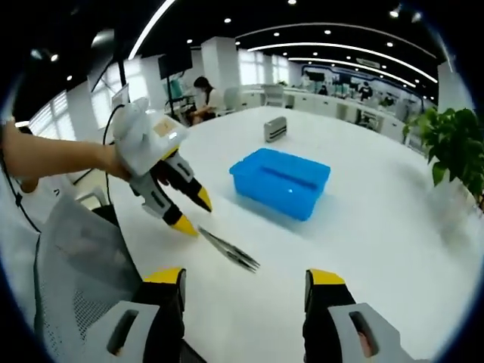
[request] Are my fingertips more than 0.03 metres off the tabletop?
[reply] Yes
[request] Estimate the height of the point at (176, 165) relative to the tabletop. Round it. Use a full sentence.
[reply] Relative to the tabletop, the height of the point at (176, 165) is 0.10 metres.
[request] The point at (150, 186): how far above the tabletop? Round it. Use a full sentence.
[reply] Relative to the tabletop, the height of the point at (150, 186) is 0.11 metres.
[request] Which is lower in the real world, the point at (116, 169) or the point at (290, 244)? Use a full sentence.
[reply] Of the point at (116, 169) and the point at (290, 244), the point at (290, 244) is lower.
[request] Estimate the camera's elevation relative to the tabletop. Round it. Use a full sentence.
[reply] The camera is 0.21 metres above the tabletop.
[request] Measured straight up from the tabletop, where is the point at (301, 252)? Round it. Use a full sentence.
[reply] Measured up from the tabletop, the point at (301, 252) is at 0.00 metres.
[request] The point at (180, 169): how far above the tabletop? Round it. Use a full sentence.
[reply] Measured up from the tabletop, the point at (180, 169) is at 0.10 metres.
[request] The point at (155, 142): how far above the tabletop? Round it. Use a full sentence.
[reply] Relative to the tabletop, the height of the point at (155, 142) is 0.16 metres.
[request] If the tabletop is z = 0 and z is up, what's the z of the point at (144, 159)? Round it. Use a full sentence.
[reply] Measured up from the tabletop, the point at (144, 159) is at 0.15 metres.
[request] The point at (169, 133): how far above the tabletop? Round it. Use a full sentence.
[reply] Measured up from the tabletop, the point at (169, 133) is at 0.17 metres.
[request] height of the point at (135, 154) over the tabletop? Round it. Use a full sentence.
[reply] Measured up from the tabletop, the point at (135, 154) is at 0.16 metres.
